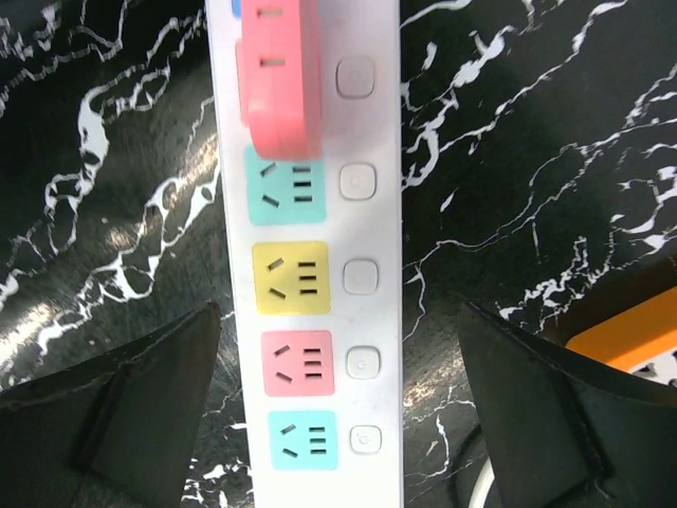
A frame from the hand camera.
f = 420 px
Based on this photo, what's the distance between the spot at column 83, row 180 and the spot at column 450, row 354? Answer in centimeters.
Measured in 3D, the distance from the spot at column 83, row 180 to the spot at column 450, row 354 is 21.3 cm.

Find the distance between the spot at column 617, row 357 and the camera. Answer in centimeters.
In this image, the depth of the spot at column 617, row 357 is roughly 19.2 cm.

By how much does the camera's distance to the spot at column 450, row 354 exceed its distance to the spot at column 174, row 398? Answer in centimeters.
Relative to the camera, the spot at column 450, row 354 is deeper than the spot at column 174, row 398 by 11.6 cm.

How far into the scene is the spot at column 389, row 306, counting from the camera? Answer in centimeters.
From the look of it, the spot at column 389, row 306 is 18.1 cm from the camera.

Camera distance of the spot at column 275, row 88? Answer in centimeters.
The estimated depth of the spot at column 275, row 88 from the camera is 11.4 cm.

